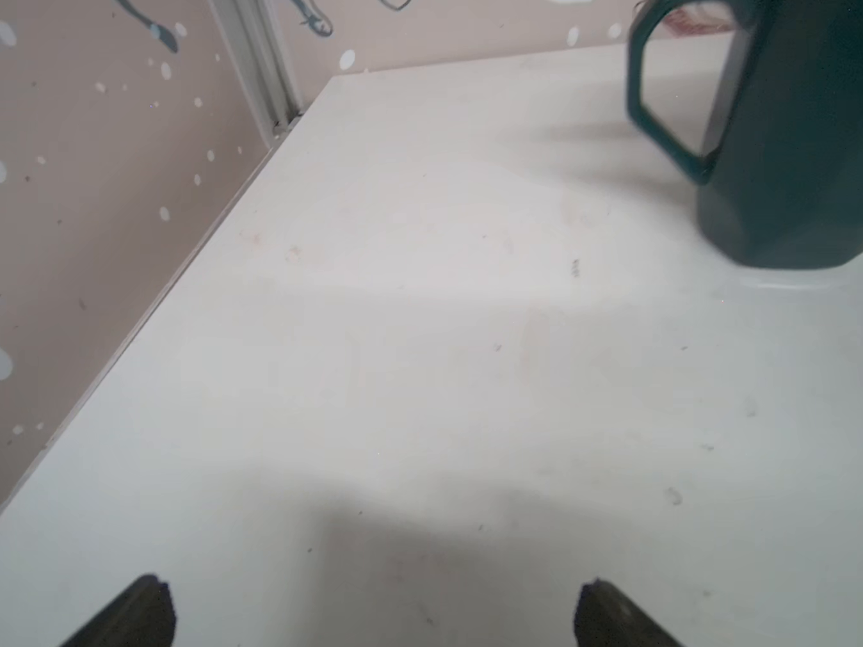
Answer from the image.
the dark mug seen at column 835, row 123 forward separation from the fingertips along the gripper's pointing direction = 93 mm.
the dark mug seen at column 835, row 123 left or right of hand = Right.
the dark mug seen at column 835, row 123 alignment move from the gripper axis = 148 mm right and 87 mm up.
